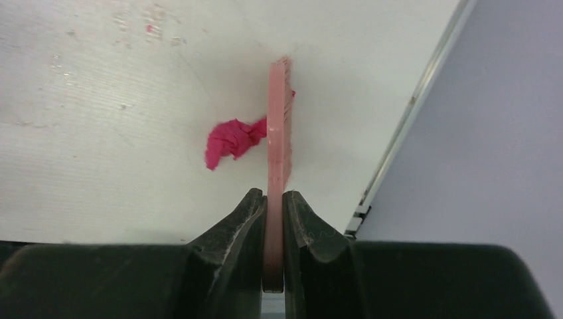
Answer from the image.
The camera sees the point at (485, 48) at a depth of 288 mm.
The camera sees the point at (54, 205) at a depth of 256 mm.
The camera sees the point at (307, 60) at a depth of 260 mm.
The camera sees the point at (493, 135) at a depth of 277 mm.
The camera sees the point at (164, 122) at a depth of 251 mm.
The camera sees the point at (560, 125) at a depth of 232 mm.
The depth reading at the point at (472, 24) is 288 mm.
